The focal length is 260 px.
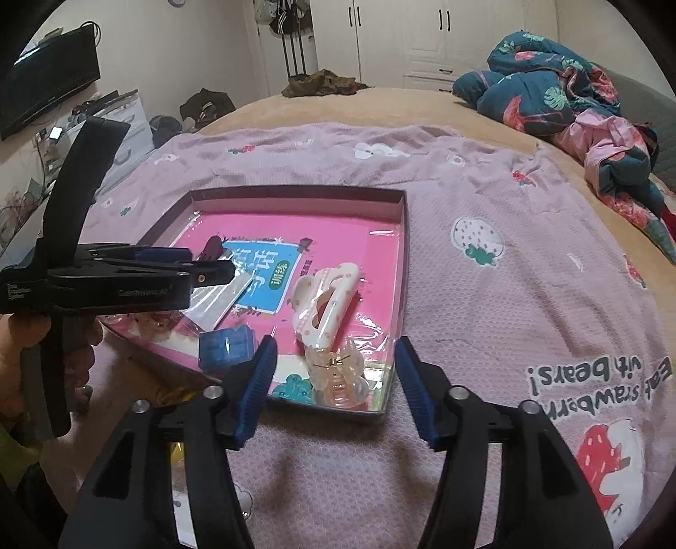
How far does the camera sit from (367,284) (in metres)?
0.226

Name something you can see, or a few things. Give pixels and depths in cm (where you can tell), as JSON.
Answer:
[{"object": "small blue box", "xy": [226, 344], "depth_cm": 16.8}, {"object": "mauve strawberry-print blanket", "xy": [528, 275], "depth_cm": 19.6}, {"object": "television", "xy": [47, 93]}]

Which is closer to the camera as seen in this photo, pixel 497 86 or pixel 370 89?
pixel 497 86

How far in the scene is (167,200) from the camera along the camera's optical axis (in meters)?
0.376

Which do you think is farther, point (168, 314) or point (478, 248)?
point (478, 248)

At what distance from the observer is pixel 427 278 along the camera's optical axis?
0.216 m

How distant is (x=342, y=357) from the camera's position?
0.150 meters

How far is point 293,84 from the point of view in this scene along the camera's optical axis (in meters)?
1.049

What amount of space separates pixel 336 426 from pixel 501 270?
19.5 centimetres

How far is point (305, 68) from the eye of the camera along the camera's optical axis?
2.317 meters

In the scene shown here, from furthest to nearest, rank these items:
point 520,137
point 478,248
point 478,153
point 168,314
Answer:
point 520,137 > point 478,153 > point 478,248 > point 168,314

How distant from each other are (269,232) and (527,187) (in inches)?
15.35

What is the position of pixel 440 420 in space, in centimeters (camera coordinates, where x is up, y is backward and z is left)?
(-4.4, -6.6, -3.2)

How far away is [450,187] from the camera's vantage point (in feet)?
1.024

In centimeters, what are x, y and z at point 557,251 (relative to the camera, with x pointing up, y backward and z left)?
(2.9, -21.2, -25.1)

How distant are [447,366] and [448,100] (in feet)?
4.275

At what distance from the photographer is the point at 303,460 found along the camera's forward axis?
13.3cm

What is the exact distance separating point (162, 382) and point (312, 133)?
51.9 centimetres
